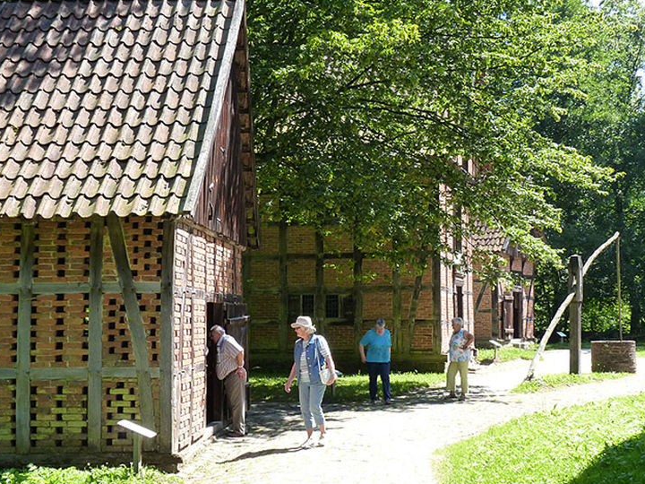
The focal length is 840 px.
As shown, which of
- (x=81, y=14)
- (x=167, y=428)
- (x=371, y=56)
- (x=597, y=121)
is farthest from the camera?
(x=597, y=121)

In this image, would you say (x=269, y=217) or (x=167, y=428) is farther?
(x=269, y=217)

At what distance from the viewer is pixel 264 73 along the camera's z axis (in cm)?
1641

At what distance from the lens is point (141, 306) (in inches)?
391

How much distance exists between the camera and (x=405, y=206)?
17911mm

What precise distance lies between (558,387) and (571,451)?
360 inches

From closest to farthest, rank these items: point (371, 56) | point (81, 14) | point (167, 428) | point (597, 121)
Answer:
point (167, 428) < point (81, 14) < point (371, 56) < point (597, 121)

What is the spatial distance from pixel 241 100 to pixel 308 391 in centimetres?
501

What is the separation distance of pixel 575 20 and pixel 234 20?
11.6 m

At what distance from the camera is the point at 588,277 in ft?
148

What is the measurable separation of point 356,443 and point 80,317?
407cm

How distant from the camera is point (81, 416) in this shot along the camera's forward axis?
9.85 metres

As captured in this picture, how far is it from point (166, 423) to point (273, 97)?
9.11m

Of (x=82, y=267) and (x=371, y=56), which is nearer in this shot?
(x=82, y=267)

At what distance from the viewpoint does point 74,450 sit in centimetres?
980

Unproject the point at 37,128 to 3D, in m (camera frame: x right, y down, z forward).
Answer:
(-3.52, -1.40, 10.42)

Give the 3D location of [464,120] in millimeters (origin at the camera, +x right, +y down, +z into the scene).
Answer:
(3020, -2582, 17731)

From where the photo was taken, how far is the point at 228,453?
36.4 feet

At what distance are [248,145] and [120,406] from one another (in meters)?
5.83

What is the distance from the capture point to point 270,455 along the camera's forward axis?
10.7 metres

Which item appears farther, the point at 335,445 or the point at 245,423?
the point at 245,423

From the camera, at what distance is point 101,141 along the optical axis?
1014 centimetres

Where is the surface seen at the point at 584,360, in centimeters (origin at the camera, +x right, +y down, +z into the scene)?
(884, 401, 2806)
